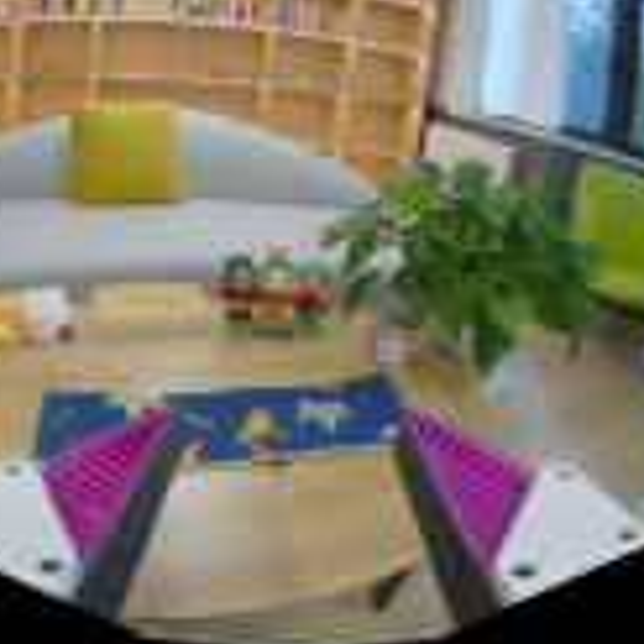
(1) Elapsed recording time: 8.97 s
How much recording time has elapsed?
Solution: The elapsed recording time is 8.97 s.
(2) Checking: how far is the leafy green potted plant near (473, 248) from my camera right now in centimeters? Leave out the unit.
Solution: 64
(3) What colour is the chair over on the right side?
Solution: The chair is bright lime green.
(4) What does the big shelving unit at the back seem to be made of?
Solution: It seems to be made of wood.
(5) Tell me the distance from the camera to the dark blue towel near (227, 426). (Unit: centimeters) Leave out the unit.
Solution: 57
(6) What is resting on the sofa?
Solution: A square cushion.
